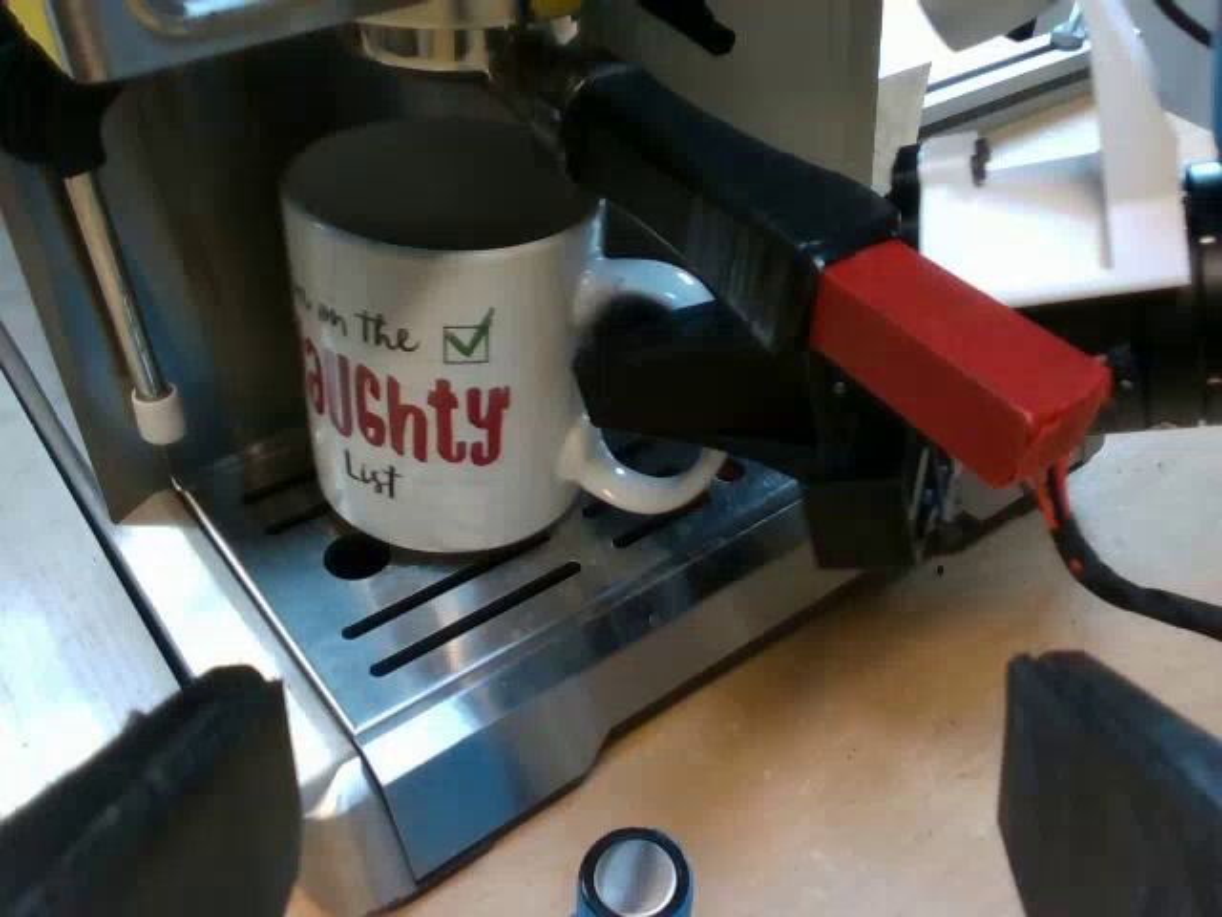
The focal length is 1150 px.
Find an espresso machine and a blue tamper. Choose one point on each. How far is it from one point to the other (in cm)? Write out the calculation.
Espresso machine: pixel (191, 134), depth ≈ 28.8 cm
Blue tamper: pixel (627, 875), depth ≈ 24.9 cm
Difference in the image plane ≈ 20.1 cm
Depth difference = 28.8 - 24.9 = 3.9 cm
Straight-line distance = sqrt(difference in the image plane^2 + depth difference^2) = sqrt(20.1^2 + 3.9^2) = 20.5 cm
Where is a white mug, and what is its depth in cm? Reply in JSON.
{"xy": [432, 365], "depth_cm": 28.0}
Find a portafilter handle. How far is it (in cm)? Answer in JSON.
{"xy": [726, 191], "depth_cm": 20.7}
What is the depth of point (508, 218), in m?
0.302
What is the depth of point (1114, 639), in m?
0.389
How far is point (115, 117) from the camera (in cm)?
27.5
